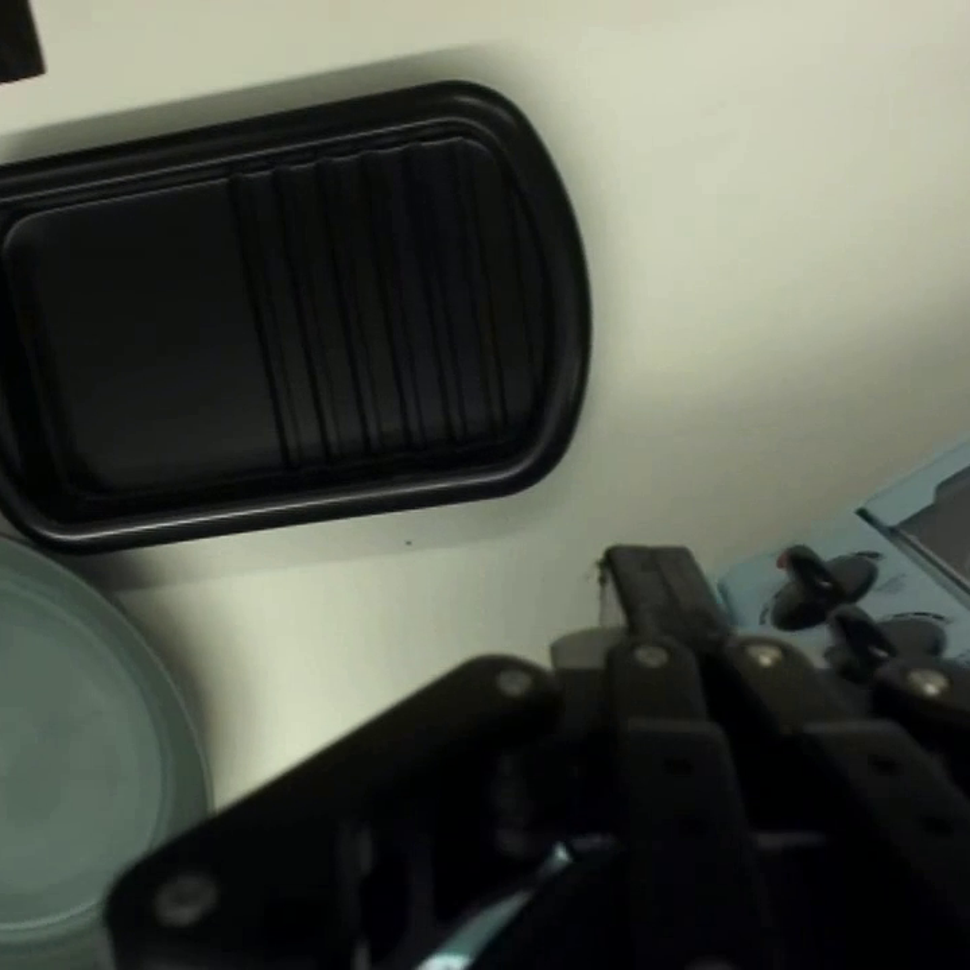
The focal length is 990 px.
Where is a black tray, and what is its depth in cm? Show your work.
Location: (257, 307)
Opposite edges: (223, 125), (297, 521)
Span in pixels = √((297 - 223)² + (521 - 125)²) = 403 px
Actual span ≈ 16.0 cm
Distance = focal length · actual span / span in pixels = 990 · 16.0 / 403 = 39.3 cm
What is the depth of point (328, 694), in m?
0.46
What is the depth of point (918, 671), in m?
0.12
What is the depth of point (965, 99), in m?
0.38
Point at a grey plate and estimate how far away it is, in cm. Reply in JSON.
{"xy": [18, 678], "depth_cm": 46.6}
